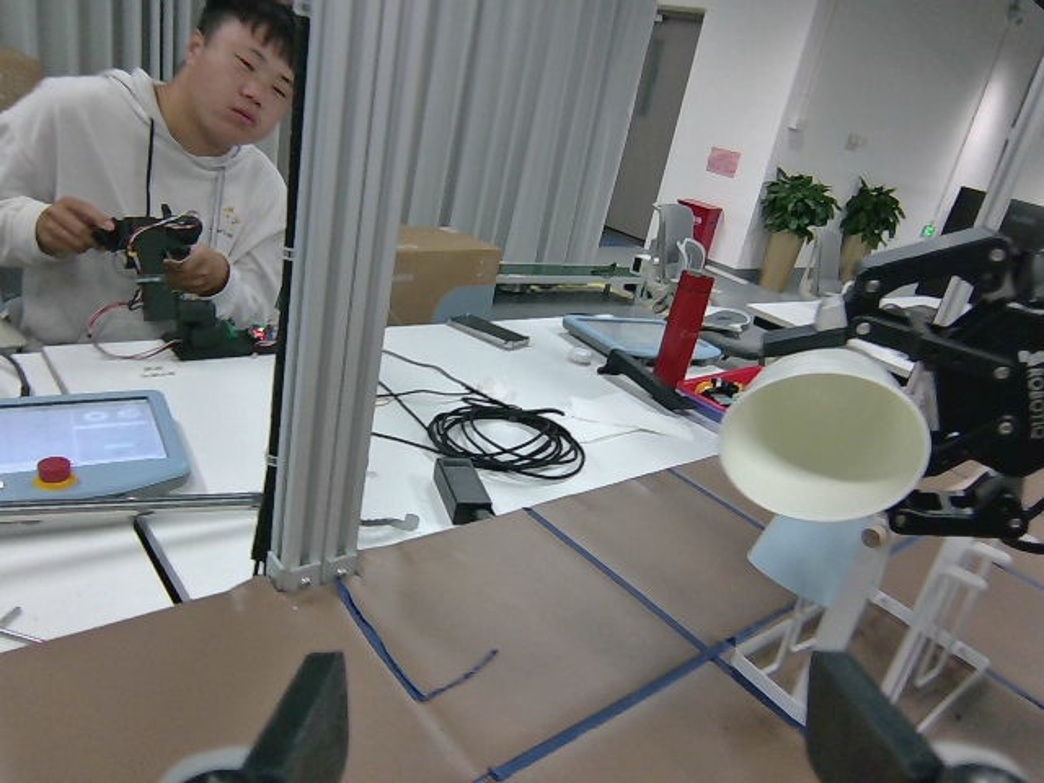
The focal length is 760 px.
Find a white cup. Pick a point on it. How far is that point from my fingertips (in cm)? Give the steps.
Where the fingertips would meet: at (584, 665), depth ≈ 16.0 cm
White cup: at (824, 441), depth ≈ 37.5 cm
Forward = object depth - fingertip depth = 37.5 - 16.0 = 21.5 cm
Right of the fingertips ≈ 13.6 cm
Down from the fingertips ≈ -3.4 cm
Total distance = sqrt(forward^2 + right^2 + down^2) = sqrt(21.5^2 + 13.6^2 + (-3.4)^2) = 25.7 cm
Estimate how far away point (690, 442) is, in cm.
122.9
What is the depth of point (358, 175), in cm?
47.7
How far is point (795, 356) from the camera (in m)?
0.383
